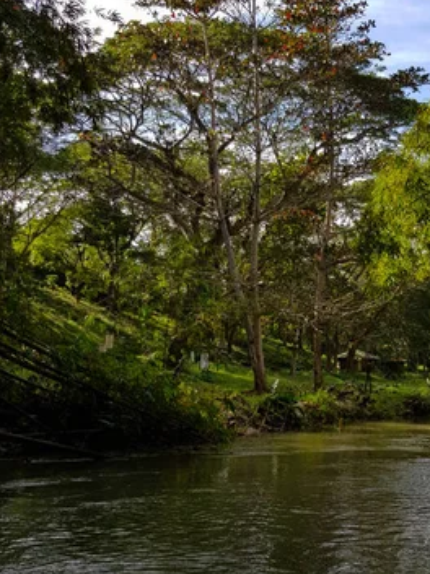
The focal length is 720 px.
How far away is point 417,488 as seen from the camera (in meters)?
8.35

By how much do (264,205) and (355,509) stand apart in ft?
53.5

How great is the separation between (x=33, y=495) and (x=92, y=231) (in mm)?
18974

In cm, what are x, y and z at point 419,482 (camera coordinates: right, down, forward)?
(254, 243, 885)

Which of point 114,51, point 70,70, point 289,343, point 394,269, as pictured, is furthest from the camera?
point 289,343

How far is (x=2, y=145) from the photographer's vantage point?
44.2 feet

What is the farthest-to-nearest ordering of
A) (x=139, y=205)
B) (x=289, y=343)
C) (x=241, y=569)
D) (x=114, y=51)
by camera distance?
(x=289, y=343) → (x=139, y=205) → (x=114, y=51) → (x=241, y=569)

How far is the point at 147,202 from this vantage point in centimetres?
2012

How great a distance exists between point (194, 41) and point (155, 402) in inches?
431

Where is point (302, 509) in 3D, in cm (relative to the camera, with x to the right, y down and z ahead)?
(85, 216, 700)

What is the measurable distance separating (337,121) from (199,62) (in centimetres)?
444

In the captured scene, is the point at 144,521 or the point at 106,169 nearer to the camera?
the point at 144,521

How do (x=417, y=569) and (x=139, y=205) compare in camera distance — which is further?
(x=139, y=205)

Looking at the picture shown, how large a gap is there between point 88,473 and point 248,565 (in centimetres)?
433

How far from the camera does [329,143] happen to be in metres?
20.3

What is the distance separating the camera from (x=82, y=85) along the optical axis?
6.81m

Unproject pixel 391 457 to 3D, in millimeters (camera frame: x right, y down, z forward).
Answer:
(2860, 2763, 11537)

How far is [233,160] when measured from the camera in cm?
2367

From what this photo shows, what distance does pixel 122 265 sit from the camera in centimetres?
2106

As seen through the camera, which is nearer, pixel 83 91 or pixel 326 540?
pixel 326 540

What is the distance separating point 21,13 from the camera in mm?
6806

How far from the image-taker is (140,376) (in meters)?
11.7

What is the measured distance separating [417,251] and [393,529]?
507 cm
